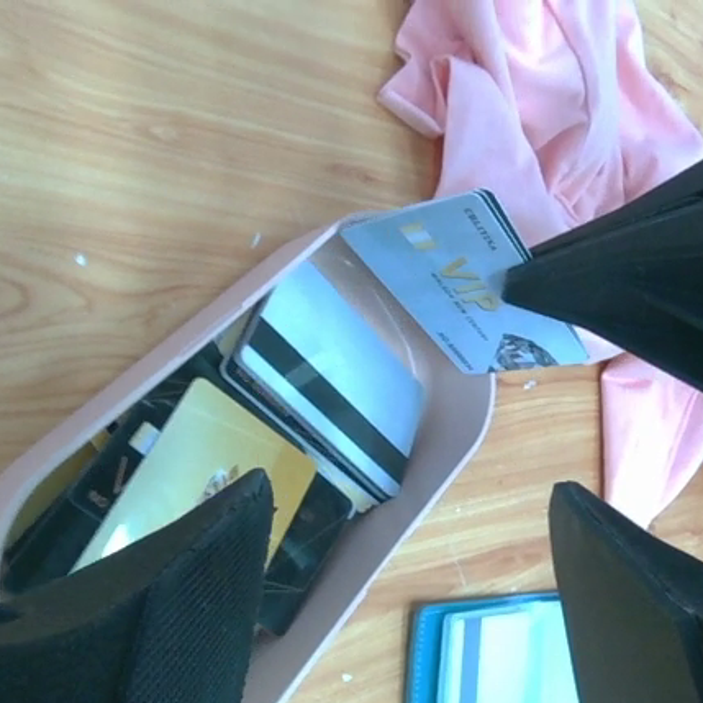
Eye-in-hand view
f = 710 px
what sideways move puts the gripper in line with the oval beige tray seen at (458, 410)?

right by 0.016 m

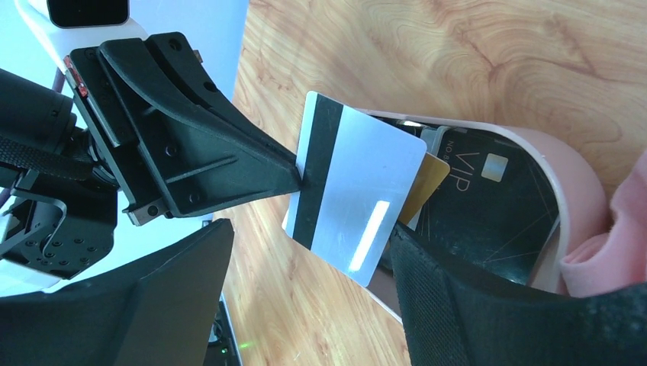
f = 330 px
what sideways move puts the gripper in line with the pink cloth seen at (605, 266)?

right by 0.085 m

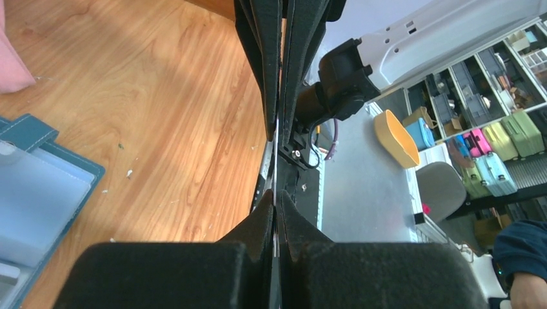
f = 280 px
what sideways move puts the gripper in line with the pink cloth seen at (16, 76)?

left by 0.188 m

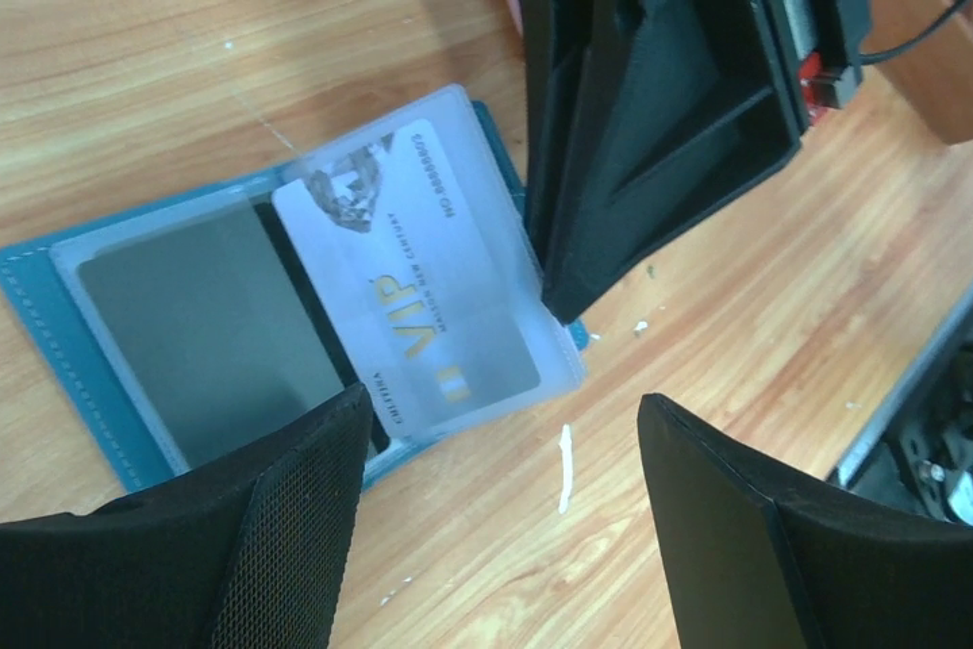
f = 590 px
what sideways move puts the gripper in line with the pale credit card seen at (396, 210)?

left by 0.033 m

